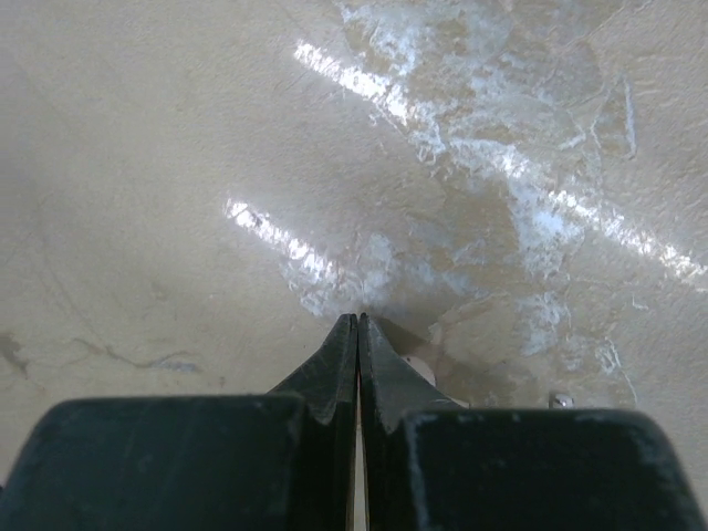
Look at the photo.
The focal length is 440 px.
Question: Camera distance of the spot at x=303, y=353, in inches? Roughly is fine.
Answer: Looks like 6 inches.

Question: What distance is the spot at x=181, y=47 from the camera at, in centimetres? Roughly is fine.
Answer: Somewhere near 16 centimetres.

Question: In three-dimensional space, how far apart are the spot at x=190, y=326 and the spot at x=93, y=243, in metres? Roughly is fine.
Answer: Roughly 0.06 metres.

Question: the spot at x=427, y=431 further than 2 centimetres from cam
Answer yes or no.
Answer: yes

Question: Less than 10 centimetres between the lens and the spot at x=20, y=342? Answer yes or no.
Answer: no

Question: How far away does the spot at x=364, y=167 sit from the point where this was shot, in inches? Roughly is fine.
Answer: It's 6 inches away.

